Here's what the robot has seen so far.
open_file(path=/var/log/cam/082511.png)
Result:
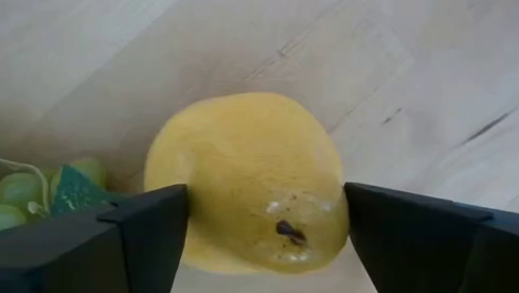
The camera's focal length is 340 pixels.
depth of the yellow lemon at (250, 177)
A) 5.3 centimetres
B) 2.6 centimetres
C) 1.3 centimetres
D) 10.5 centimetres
D

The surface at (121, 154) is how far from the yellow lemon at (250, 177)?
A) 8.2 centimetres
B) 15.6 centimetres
A

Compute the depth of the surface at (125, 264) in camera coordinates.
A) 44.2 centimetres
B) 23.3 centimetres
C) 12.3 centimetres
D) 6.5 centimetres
D

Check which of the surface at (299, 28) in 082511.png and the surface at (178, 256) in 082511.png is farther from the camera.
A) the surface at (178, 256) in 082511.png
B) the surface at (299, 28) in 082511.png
B

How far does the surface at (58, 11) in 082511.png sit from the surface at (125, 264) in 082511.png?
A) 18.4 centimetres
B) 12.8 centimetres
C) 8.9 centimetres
B

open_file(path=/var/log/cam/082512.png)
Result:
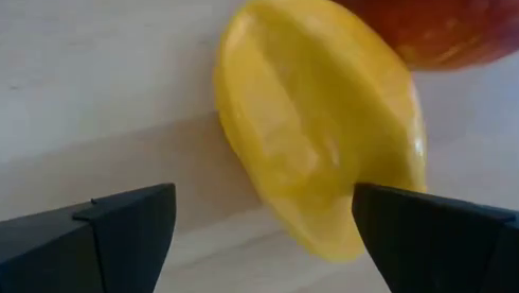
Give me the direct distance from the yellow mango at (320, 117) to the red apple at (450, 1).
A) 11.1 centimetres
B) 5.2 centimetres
B

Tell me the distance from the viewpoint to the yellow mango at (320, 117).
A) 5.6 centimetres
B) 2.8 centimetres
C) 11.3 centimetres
C

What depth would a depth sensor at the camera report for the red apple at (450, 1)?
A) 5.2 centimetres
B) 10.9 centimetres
B

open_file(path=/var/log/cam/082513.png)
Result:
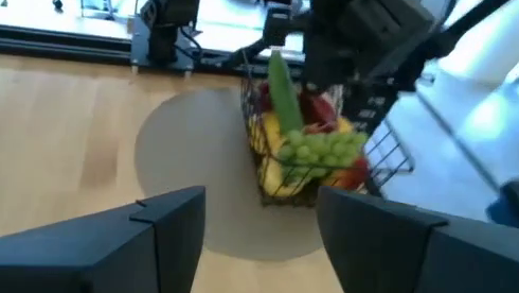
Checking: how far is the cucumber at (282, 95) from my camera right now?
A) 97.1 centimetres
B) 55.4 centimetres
B

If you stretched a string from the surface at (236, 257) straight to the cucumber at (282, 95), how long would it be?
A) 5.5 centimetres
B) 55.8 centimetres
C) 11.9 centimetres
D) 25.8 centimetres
D

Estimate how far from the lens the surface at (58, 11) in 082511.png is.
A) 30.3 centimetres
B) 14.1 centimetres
B

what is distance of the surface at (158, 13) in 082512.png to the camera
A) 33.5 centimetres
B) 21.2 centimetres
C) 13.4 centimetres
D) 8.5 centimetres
C

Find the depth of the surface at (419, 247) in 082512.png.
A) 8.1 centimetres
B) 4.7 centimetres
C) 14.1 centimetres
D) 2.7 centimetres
A

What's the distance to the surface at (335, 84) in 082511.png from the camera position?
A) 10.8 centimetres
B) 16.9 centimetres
B

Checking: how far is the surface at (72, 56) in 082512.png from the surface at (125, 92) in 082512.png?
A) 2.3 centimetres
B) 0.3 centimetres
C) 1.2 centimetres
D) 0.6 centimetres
A

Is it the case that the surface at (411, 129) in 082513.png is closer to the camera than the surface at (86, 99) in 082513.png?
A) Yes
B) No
B

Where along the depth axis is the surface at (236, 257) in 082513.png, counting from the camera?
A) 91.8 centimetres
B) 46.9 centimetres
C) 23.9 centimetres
B

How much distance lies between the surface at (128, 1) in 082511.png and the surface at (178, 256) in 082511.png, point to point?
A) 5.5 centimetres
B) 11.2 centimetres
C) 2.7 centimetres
B

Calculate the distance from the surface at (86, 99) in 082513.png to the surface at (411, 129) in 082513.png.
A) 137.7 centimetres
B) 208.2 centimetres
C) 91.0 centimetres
B

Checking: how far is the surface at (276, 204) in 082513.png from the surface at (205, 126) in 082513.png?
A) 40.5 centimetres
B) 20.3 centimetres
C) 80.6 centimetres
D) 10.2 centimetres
B

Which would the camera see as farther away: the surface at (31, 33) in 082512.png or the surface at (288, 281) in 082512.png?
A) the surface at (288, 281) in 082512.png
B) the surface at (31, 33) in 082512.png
A

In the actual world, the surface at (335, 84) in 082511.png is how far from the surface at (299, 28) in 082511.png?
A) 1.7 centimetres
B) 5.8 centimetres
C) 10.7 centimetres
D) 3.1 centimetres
D

